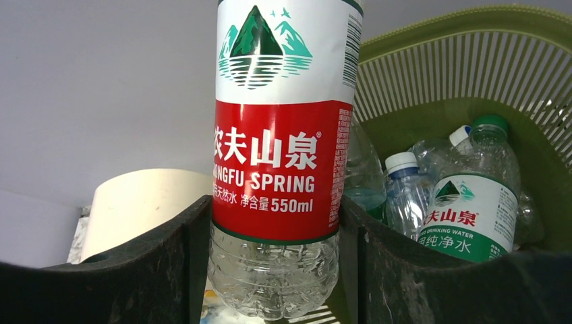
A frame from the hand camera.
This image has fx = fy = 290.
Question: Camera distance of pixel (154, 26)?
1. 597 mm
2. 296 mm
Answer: 2

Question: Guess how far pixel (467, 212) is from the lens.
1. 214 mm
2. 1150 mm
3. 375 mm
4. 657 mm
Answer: 1

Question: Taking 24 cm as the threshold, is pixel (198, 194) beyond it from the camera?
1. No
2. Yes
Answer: 2

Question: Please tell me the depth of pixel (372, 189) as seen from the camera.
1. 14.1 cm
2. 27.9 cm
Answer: 2

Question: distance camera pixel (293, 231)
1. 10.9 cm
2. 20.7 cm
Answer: 1

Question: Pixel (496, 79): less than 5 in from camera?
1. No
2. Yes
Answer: 1

